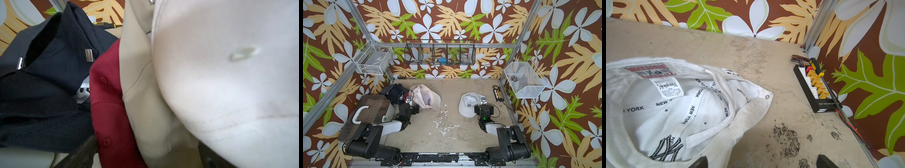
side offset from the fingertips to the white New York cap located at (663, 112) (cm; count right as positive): -15
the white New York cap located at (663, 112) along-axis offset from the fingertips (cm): 8
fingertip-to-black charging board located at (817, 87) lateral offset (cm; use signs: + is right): +13
